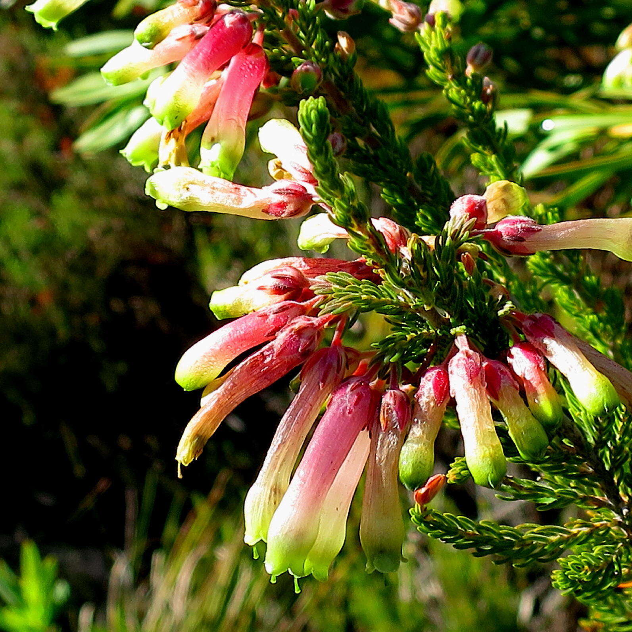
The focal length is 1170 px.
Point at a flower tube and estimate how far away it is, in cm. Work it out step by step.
Pixel: (292, 438)
Opposite edges: (244, 541), (336, 341)
Span in pixels = sqrt((336 - 244)**2 + (541 - 341)**2) = 220 px
Real span ~ 2.5 cm
Depth = focal length * real span / span in pixels = 1170 * 2.5 / 220 = 13.3 cm
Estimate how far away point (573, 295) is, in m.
0.16
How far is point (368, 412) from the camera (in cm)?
12.9
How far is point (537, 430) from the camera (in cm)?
12.5
